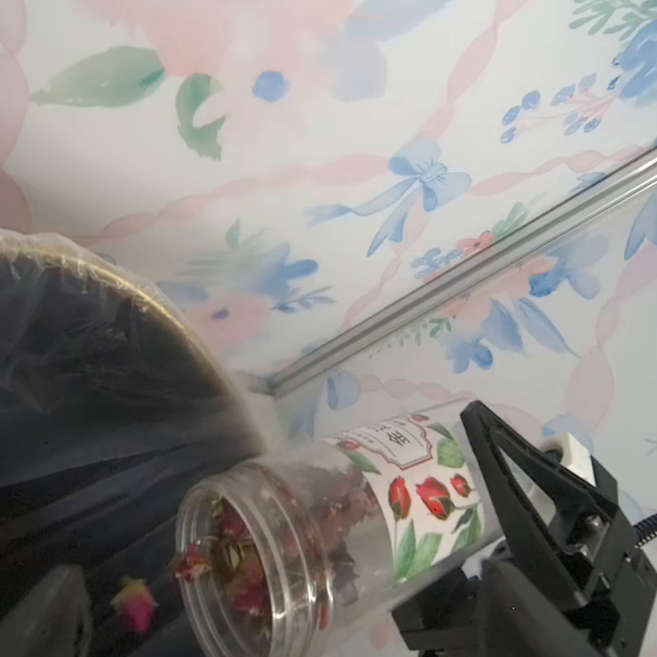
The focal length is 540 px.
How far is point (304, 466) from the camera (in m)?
0.197
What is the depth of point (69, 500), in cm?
32.1
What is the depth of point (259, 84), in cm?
42.1
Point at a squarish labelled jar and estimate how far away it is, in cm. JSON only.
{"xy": [363, 514], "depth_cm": 19.2}
